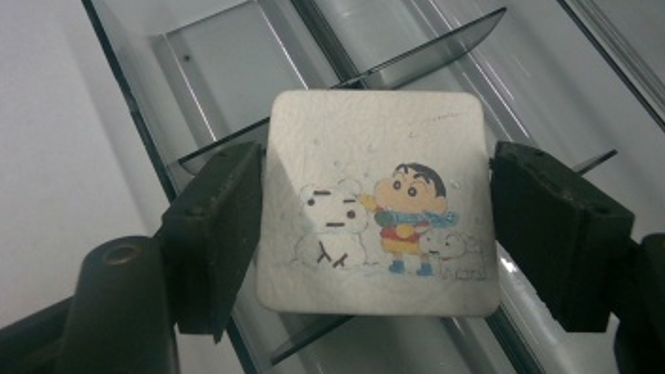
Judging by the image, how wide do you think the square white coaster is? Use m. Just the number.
0.052
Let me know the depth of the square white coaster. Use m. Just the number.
0.091
